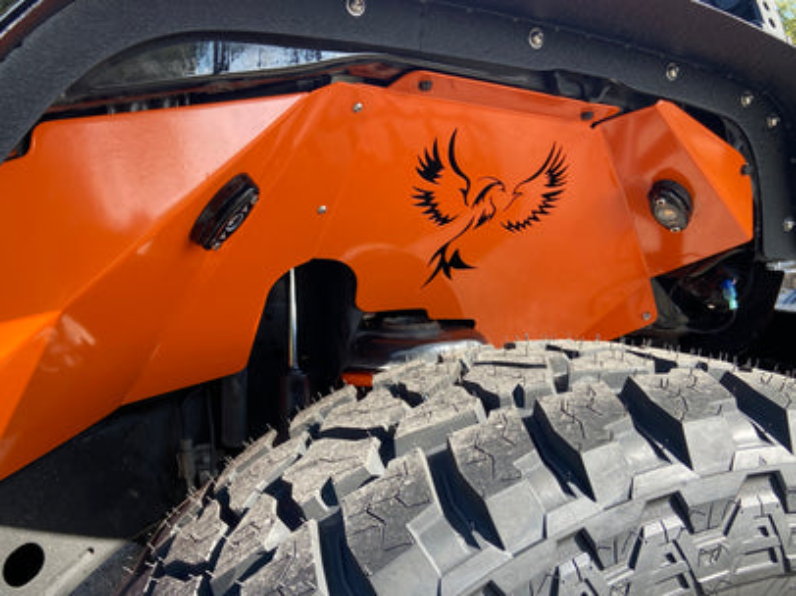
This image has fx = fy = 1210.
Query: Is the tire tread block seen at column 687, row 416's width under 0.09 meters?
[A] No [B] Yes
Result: [B]
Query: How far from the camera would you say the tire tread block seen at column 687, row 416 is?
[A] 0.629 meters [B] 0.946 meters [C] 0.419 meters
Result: [A]
